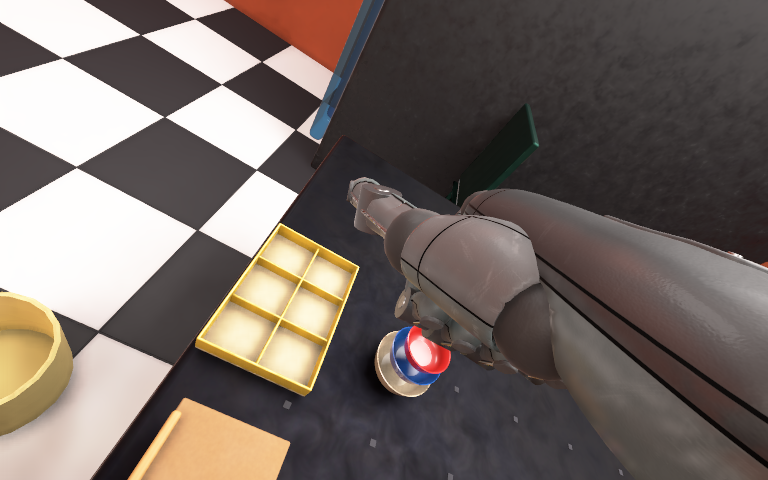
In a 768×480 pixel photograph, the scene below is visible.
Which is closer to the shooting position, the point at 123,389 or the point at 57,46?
the point at 123,389

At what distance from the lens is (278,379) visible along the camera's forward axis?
0.500 meters

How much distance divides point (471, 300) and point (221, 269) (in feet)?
4.758

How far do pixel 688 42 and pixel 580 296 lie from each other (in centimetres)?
175.1

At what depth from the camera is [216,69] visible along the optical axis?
210.3cm

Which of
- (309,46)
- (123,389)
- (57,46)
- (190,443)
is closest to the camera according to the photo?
(190,443)

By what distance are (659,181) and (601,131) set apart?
400 millimetres

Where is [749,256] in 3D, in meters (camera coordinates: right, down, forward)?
(1.885, 0.085, 1.736)

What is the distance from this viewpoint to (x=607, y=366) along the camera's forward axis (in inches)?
2.37

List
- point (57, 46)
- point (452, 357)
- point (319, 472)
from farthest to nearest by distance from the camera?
point (57, 46)
point (452, 357)
point (319, 472)

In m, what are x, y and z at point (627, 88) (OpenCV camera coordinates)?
(0.993, -0.618, 1.373)

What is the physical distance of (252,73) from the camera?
7.427ft

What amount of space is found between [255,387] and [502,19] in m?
1.505

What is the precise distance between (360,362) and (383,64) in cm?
136.9

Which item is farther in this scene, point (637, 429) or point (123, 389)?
point (123, 389)

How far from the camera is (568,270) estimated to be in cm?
7.6

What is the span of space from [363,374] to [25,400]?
2.740ft

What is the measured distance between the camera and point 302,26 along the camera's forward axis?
2652 millimetres

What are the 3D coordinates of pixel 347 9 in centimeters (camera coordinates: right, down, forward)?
(-27.2, -171.6, 250.5)

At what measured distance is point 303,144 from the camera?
2.086 metres

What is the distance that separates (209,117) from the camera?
1832mm

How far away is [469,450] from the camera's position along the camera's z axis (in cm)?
60.9

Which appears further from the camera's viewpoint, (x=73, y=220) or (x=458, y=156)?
(x=458, y=156)
